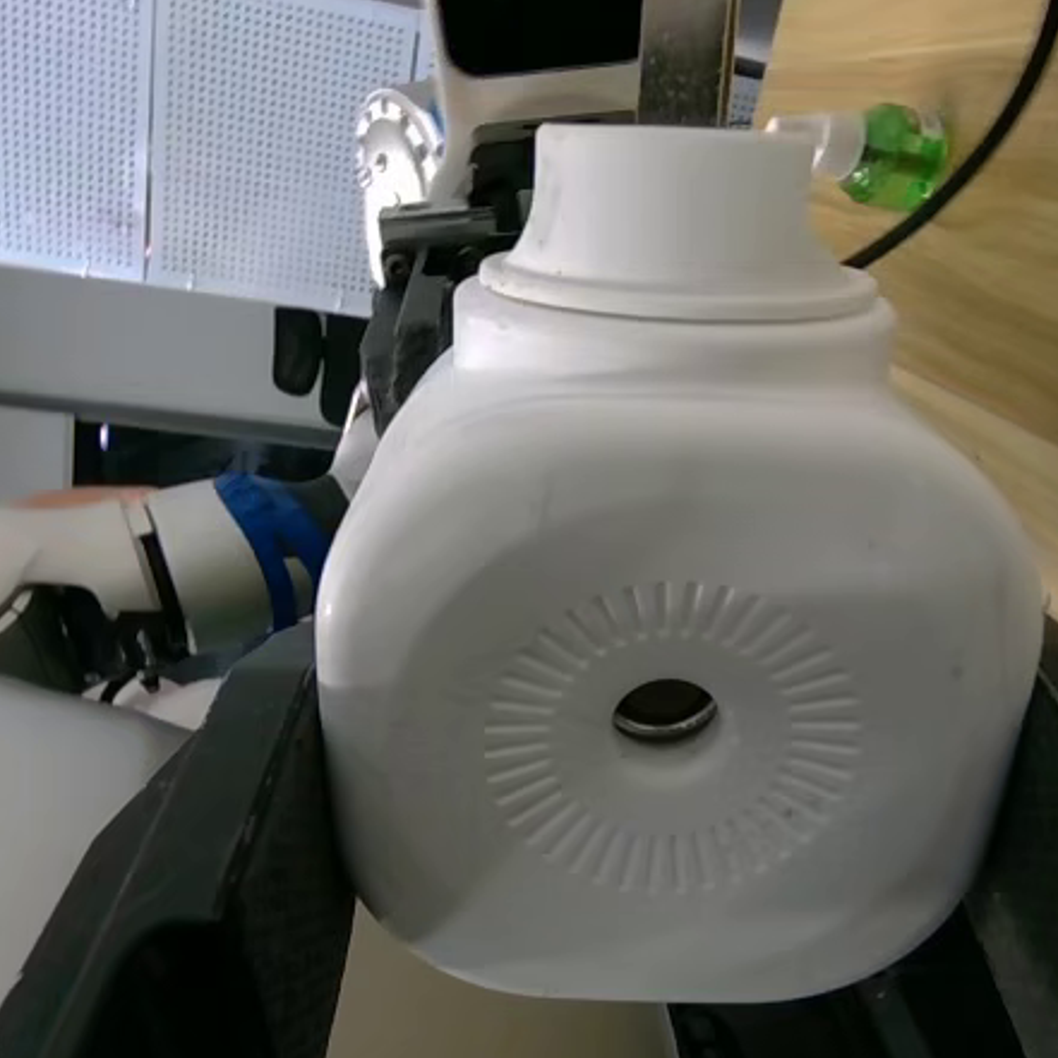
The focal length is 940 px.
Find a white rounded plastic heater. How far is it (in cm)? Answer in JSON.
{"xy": [682, 622], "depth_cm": 7.1}
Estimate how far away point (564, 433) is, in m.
0.066
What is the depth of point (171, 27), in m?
1.378
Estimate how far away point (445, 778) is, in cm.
7.5
